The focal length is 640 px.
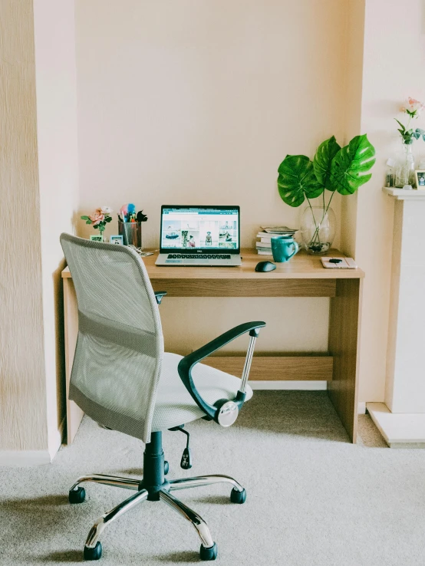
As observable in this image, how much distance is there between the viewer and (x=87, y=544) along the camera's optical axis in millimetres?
2096

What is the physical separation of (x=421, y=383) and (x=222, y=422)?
1476 millimetres

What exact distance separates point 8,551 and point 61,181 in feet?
5.14

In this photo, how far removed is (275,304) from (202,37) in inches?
56.9

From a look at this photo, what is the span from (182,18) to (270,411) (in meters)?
2.04

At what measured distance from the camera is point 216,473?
104 inches

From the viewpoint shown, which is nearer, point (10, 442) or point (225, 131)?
point (10, 442)

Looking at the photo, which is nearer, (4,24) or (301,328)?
(4,24)

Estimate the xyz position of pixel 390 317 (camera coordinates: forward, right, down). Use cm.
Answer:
(319, 89, 17)

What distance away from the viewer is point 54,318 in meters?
2.75

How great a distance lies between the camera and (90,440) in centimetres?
292

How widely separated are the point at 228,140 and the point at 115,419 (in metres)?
1.81

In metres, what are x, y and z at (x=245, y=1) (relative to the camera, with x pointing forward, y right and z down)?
(3.21, 0.17, -1.42)

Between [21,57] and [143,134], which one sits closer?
[21,57]

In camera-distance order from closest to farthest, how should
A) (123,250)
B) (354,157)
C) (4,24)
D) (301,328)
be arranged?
(123,250), (4,24), (354,157), (301,328)

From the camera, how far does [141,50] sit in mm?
3236

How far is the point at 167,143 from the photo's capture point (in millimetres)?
3324

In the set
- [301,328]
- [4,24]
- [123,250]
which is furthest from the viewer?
[301,328]

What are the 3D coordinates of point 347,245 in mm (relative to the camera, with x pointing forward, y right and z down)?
(3305, 697, -197)

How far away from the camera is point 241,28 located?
3230 millimetres

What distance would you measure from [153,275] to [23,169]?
2.32ft

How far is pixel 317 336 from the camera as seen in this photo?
3.53 m

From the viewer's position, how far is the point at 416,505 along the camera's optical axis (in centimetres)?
242
